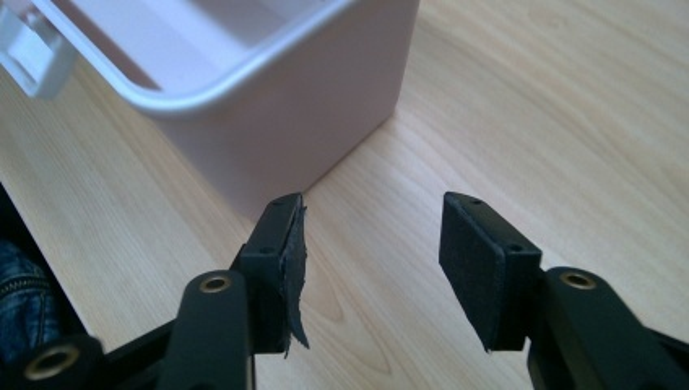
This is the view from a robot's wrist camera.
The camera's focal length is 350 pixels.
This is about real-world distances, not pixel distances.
Distance, the spot at pixel x=476, y=23 to the spot at pixel x=392, y=218?
about 19.8 cm
Roughly how far is the spot at pixel x=398, y=122 from the spot at pixel x=294, y=54 in the actual scene?
about 14.5 cm
Is the spot at pixel x=108, y=259 nearer the camera than the spot at pixel x=294, y=54 is? (yes/no)
no
Let me know whether the spot at pixel x=476, y=23 is farther from the camera than 56 cm. (yes/no)
no
Let me know the depth of the spot at pixel x=98, y=208.
about 24.0 cm
Please tell me the depth of the spot at pixel x=392, y=218 as seen from the camera.
about 23.5 cm
The spot at pixel x=57, y=293 — depth?
about 22.8 cm
